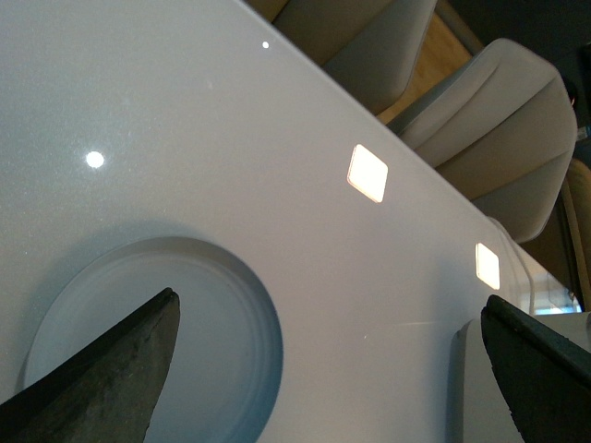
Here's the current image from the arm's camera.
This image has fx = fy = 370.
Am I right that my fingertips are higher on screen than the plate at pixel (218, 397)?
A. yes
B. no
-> A
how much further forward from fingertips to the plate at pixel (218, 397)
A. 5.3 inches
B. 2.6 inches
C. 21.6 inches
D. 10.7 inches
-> A
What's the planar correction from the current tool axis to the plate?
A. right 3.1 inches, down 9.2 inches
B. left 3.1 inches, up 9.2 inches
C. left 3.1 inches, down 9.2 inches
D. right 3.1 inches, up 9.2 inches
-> C
